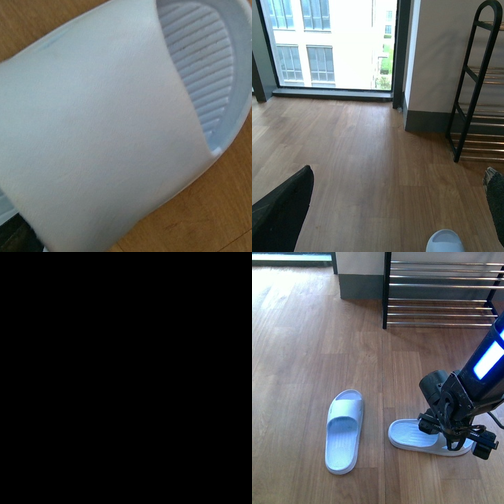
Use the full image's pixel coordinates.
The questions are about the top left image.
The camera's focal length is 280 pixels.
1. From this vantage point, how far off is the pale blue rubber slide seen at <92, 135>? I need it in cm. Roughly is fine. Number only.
9
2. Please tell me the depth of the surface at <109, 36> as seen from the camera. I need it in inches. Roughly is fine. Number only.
4
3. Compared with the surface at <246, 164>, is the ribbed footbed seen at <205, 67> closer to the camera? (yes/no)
Yes.
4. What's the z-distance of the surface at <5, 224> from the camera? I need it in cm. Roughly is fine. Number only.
8
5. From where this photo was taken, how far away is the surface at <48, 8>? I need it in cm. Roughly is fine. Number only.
14
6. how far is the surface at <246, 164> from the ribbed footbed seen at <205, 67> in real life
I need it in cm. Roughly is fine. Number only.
7
